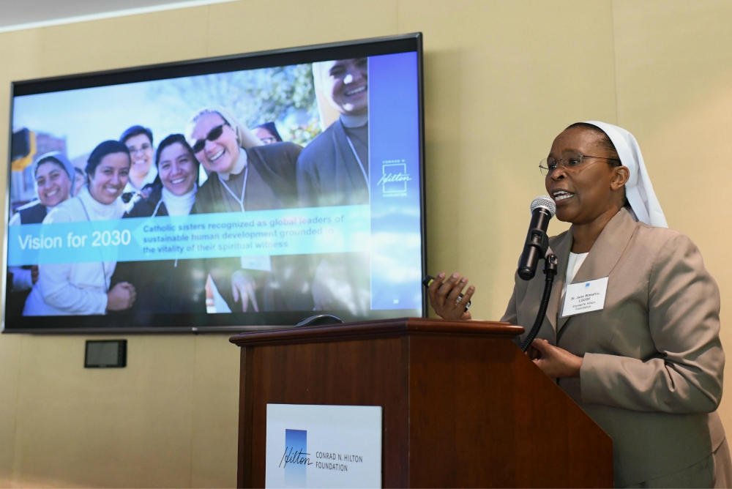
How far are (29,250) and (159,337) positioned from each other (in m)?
0.86

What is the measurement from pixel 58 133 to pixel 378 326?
2959 mm

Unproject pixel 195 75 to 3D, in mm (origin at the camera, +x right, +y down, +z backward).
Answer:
(-864, -860, -3297)

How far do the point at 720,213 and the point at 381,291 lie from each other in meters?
1.44

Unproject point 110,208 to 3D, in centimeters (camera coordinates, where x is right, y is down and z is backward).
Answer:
(-131, -18, -333)

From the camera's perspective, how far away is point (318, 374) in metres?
1.23

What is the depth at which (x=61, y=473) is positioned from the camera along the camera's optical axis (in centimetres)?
327

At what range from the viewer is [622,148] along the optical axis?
5.99ft

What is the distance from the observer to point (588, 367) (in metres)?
1.47

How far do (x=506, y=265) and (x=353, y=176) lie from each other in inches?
31.6

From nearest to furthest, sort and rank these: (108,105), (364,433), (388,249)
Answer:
(364,433) → (388,249) → (108,105)

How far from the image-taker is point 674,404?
143 cm

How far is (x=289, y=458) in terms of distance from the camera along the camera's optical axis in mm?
1240

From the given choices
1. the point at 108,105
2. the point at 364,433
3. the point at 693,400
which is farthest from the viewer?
the point at 108,105

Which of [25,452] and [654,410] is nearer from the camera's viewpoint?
[654,410]

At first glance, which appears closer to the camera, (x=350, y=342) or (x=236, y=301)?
(x=350, y=342)

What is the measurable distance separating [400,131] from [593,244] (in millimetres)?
1325

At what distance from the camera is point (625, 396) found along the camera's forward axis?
4.76 feet

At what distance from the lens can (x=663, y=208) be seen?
8.84 feet

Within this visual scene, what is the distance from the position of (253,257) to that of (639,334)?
193 cm

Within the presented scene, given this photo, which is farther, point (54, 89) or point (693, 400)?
point (54, 89)

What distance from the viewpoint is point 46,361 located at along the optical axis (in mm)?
3389

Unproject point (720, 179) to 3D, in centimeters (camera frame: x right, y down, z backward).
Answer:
(145, -27, -266)
